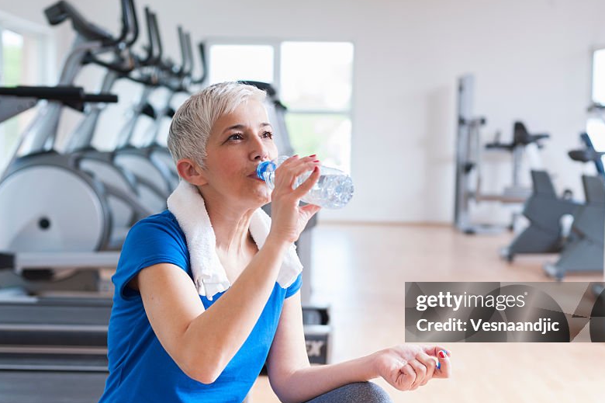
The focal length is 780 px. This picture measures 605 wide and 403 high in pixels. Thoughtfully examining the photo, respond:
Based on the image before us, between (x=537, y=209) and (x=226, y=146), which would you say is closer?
(x=226, y=146)

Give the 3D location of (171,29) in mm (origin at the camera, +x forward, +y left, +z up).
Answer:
(8836, 1470, 1918)

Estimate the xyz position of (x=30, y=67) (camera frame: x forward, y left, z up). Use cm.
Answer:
(792, 271, 133)

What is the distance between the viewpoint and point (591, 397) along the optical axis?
2704mm

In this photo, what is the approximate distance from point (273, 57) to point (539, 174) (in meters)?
3.90

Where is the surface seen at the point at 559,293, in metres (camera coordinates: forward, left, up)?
(4.75, -1.59, -0.56)

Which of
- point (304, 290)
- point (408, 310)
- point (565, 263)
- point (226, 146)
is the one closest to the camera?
point (226, 146)

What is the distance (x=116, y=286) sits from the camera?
1171 millimetres

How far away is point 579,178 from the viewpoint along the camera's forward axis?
27.7 feet

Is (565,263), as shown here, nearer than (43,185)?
No

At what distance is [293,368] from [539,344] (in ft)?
8.01

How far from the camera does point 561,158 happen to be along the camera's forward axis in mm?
8508

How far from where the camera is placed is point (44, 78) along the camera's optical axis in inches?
325

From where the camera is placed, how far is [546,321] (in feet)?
11.8

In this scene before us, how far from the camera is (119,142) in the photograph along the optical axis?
19.2 feet

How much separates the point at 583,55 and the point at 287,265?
8.03m

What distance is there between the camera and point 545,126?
854 cm

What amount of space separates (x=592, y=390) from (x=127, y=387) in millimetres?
2129

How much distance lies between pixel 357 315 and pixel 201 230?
9.49ft

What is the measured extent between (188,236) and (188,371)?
0.72 feet

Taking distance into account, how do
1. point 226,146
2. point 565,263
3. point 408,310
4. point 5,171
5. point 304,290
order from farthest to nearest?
point 565,263
point 5,171
point 304,290
point 408,310
point 226,146

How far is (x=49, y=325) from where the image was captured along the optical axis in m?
2.84

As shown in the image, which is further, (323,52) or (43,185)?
(323,52)
